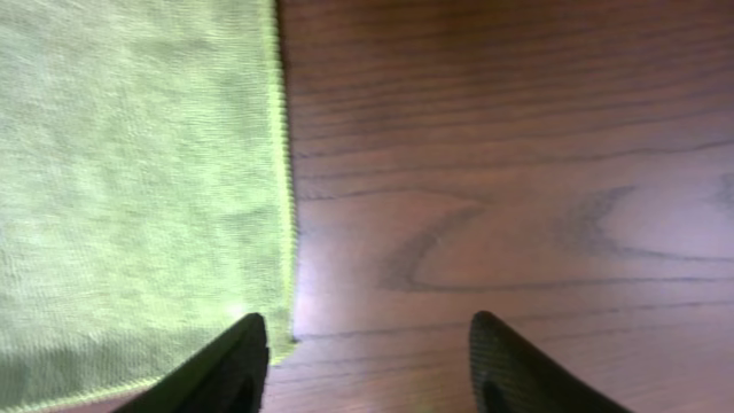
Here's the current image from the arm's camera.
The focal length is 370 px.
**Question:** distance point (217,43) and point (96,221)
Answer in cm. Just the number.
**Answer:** 9.5

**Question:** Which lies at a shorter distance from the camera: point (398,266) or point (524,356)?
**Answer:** point (524,356)

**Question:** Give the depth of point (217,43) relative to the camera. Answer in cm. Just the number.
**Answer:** 14.0

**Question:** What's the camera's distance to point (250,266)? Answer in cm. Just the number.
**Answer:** 17.7

